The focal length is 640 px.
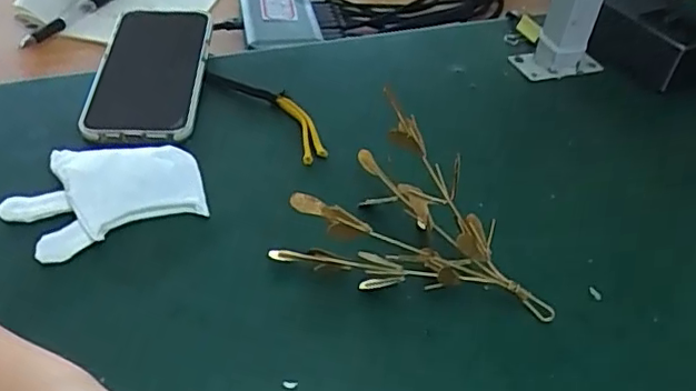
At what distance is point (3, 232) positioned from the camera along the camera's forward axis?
0.400 meters

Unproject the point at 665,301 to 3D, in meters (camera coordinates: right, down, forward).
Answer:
(0.198, 0.066, 0.401)

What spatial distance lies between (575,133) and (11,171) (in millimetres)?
422

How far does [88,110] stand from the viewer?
464mm

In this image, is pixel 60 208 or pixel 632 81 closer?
pixel 60 208

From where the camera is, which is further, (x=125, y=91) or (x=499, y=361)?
(x=125, y=91)

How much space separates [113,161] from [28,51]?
239 millimetres

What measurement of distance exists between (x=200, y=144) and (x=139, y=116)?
0.049 m

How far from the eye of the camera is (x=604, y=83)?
0.591 metres

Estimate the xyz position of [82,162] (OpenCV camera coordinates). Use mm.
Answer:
(-177, -22, 428)

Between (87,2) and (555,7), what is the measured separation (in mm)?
456

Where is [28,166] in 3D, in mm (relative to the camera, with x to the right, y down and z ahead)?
(-217, -20, 435)

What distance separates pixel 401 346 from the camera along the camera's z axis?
1.241 ft

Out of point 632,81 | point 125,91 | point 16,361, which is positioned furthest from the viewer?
point 632,81

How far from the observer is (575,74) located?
592 mm

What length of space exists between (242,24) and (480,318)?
0.377 m

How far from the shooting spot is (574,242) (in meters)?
0.426

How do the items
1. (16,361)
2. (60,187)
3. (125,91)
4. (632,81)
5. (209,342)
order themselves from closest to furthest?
1. (16,361)
2. (209,342)
3. (60,187)
4. (125,91)
5. (632,81)

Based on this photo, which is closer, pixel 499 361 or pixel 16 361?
pixel 16 361

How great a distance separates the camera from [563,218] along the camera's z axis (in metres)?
0.446

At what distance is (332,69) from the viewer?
0.571 metres

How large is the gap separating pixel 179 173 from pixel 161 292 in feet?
0.283

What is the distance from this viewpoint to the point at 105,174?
42.4cm
